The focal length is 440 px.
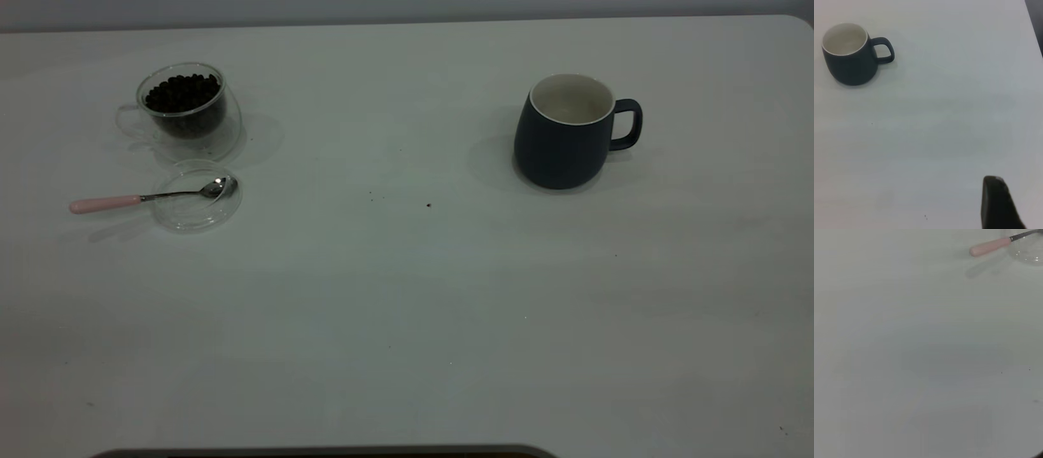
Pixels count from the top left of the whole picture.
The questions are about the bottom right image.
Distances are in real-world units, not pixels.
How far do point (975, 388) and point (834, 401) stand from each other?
153 mm

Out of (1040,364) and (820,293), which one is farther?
(820,293)

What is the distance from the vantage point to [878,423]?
475 mm

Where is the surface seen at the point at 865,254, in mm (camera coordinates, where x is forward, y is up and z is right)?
(561, 112, -78)

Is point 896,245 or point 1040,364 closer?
point 1040,364

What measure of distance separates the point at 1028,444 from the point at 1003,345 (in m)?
0.112

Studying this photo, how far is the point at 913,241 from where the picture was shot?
1.844 ft

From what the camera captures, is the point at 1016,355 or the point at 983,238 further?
the point at 983,238

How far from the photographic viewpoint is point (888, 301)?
1.746 ft

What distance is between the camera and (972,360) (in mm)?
490

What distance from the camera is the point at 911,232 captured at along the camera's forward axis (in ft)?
1.863

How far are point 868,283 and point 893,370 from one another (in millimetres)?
120

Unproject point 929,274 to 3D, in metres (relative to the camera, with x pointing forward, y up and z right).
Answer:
(0.541, 0.085, 0.001)

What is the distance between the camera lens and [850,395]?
0.491 m

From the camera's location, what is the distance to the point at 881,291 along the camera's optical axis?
1.765 feet

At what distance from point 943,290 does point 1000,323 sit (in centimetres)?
8.2

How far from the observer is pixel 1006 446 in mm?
449
